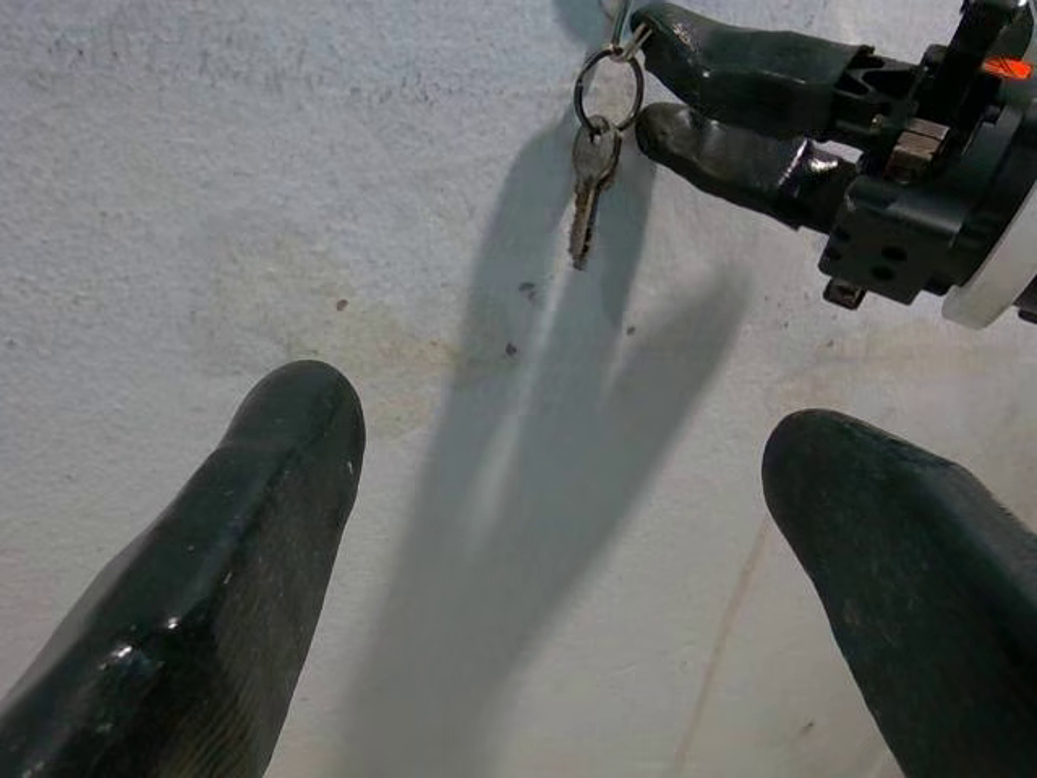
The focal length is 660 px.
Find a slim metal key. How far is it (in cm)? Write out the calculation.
Location: (600, 141)
Edges: (574, 265), (603, 117)
Size in the image = √((603 − 574)² + (265 − 117)²) = 151 px
Real size ≈ 5.1 cm
Depth = focal length × real size / size in the image = 660 × 5.1 / 151 = 22.3 cm
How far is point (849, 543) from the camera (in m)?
0.081
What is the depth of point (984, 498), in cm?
7.2
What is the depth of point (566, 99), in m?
0.214
